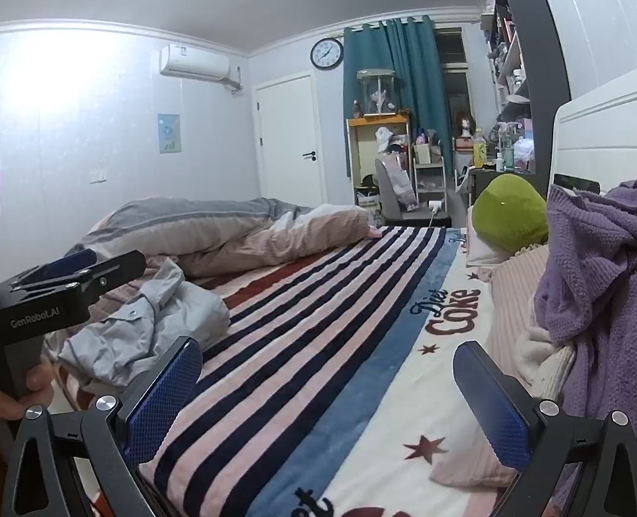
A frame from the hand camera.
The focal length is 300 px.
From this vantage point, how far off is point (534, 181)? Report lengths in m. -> ~1.22 metres
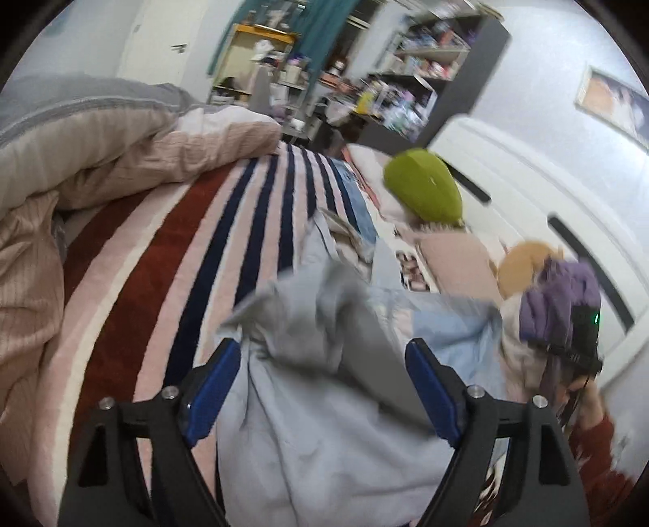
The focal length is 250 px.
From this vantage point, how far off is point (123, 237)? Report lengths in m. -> ~0.33 metres
